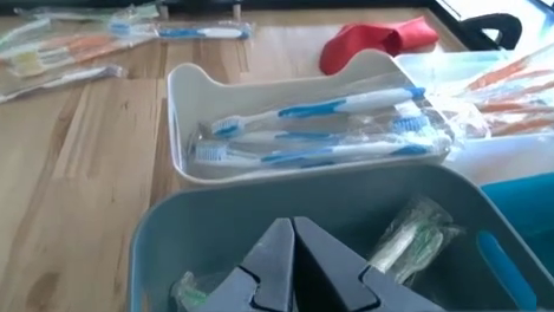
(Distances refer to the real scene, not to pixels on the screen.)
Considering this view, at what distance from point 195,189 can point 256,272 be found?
0.15 metres

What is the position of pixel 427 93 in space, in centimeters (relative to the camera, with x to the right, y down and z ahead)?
(11.5, -4.7, 30.0)

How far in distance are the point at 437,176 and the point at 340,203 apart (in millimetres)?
63

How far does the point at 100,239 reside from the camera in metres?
0.28

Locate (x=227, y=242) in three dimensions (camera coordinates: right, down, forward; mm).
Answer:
(-33, 57, 248)

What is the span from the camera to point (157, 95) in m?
0.42

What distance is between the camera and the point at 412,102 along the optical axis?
0.29m

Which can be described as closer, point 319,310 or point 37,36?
point 319,310

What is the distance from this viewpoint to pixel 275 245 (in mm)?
84

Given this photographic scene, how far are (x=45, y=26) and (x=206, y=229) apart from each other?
0.44 m

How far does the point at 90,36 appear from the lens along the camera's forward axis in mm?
488

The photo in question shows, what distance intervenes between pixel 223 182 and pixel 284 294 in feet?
0.54

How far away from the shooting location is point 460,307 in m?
0.25

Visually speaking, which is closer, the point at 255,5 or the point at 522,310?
the point at 522,310

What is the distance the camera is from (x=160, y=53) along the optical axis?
1.568 ft

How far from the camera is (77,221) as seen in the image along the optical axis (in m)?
0.29

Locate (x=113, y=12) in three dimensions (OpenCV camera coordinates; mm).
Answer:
(-231, -203, 534)

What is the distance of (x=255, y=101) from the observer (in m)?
0.34

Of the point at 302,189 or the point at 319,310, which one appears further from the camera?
the point at 302,189

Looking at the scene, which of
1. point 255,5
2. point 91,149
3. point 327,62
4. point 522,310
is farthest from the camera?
point 255,5

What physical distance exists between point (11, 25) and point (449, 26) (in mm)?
618

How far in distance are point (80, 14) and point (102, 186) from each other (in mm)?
328

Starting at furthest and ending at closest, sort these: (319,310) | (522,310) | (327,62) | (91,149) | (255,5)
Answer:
(255,5) → (327,62) → (91,149) → (522,310) → (319,310)
